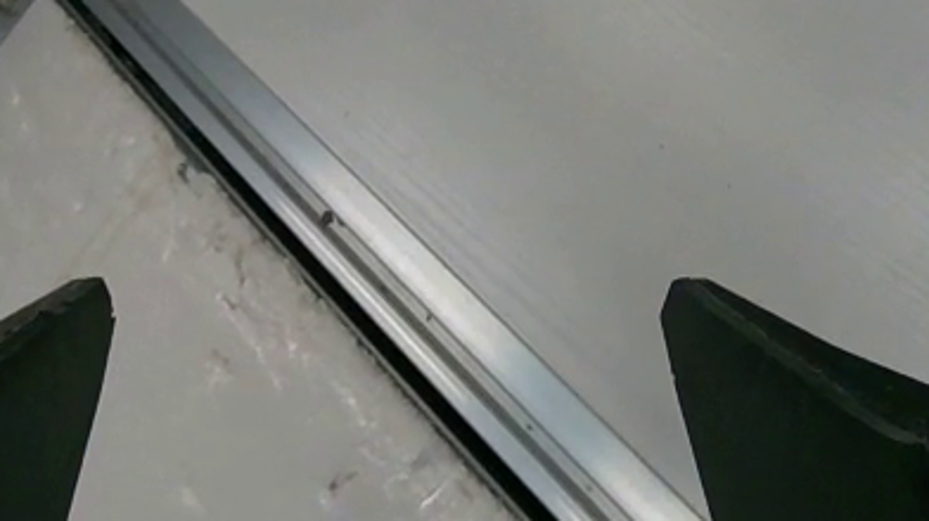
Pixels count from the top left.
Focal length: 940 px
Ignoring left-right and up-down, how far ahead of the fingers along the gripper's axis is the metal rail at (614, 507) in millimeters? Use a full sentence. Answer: Along the tool axis, the metal rail at (614, 507) sits beyond the tool tip by 28mm.
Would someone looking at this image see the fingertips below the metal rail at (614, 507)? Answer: No.
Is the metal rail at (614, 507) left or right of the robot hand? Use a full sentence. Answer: In the photo, the metal rail at (614, 507) is found to the right of the gripper.
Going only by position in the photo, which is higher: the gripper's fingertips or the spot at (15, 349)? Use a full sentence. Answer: In the photo, the gripper's fingertips appear higher than the spot at (15, 349).
